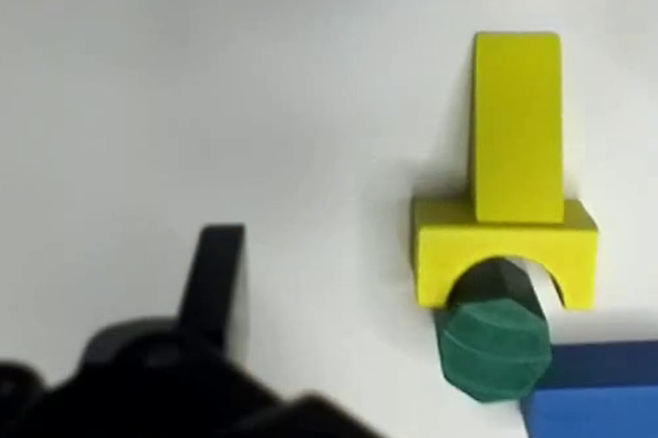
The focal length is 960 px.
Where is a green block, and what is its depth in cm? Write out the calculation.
Position in the image: (495, 351)
Edges: (482, 261), (502, 402)
Span in the image = √((502 − 482)² + (402 − 261)²) = 142 px
Real span ≈ 4.8 cm
Depth = focal length × real span / span in the image = 960 × 4.8 / 142 = 32.5 cm
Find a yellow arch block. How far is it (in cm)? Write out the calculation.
Position in the image: (438, 260)
Edges: (411, 251), (596, 252)
Span in the image = √((596 − 411)² + (252 − 251)²) = 185 px
Real span ≈ 6.3 cm
Depth = focal length × real span / span in the image = 960 × 6.3 / 185 = 32.7 cm
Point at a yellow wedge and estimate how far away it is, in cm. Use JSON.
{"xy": [517, 128], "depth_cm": 33.5}
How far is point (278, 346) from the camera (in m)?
0.368
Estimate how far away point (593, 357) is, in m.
0.358
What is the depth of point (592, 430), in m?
0.344
